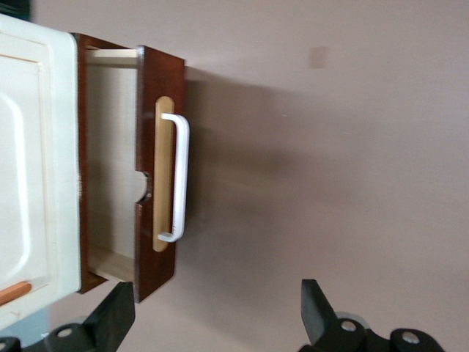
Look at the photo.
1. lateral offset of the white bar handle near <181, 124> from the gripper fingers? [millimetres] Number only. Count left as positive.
54
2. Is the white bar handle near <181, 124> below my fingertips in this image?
no
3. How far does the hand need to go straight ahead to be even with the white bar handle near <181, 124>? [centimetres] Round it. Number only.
20
